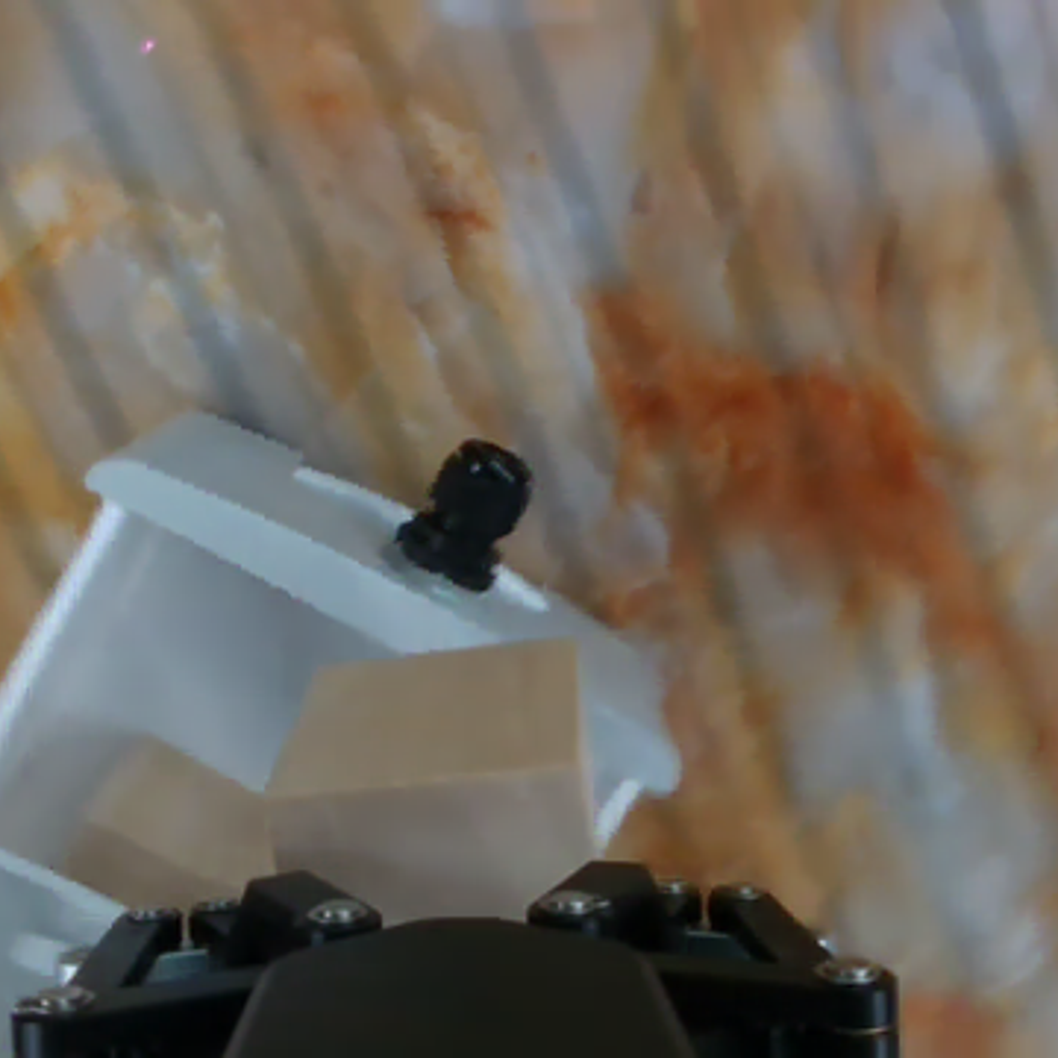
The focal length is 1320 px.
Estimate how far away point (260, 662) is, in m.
0.431
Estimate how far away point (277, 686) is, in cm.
43.3
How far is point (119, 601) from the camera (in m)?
0.422
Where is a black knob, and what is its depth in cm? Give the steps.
Position in the image: (465, 506)
Edges: (436, 573), (495, 445)
Size in pixels = sqrt((495 - 436)^2 + (573 - 445)^2) = 141 px
True size ≈ 3.6 cm
Depth = focal length * true size / size in pixels = 1320 * 3.6 / 141 = 33.7 cm
